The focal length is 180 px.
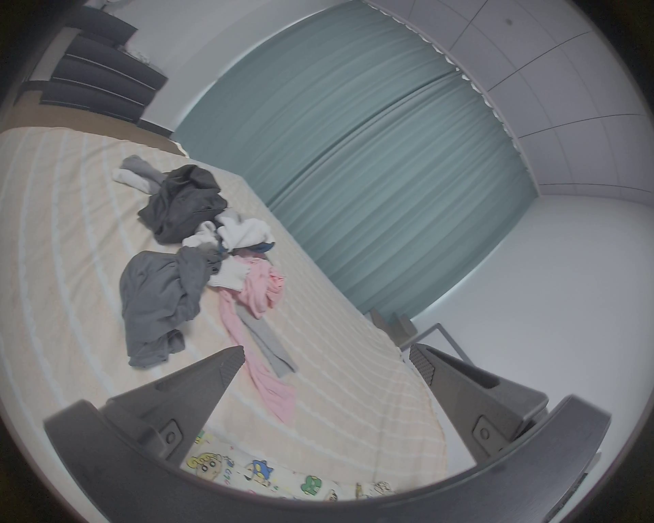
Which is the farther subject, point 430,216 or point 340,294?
point 430,216

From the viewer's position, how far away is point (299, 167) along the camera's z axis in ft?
4.47

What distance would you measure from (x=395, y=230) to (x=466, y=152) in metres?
1.08

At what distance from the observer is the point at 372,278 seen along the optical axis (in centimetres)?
157.7

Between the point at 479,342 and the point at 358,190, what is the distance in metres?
1.49

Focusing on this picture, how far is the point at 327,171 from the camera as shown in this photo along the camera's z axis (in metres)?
1.37

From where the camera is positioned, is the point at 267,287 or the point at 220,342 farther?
the point at 267,287

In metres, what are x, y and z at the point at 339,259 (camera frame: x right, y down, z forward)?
(0.114, -0.016, 1.544)

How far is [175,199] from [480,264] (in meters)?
2.29

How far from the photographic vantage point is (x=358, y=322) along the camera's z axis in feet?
3.66

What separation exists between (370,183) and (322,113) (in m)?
0.75

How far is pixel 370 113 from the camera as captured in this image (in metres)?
1.21

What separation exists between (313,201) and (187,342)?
136.2 centimetres

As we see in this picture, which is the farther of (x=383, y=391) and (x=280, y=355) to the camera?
(x=383, y=391)

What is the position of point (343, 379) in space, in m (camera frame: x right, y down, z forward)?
(0.060, 0.417, 0.548)

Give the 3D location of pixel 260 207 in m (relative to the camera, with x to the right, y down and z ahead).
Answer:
(-0.426, -0.352, 1.078)

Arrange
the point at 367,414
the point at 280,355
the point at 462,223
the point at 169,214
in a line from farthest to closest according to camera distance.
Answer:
the point at 462,223 → the point at 367,414 → the point at 280,355 → the point at 169,214

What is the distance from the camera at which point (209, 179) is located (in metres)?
0.42

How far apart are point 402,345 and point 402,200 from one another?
1.29 meters

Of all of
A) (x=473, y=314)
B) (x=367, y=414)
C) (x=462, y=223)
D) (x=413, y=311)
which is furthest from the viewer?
(x=413, y=311)

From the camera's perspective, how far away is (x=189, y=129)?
1291 mm

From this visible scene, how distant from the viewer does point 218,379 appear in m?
0.06

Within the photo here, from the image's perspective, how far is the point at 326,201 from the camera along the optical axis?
1.43m
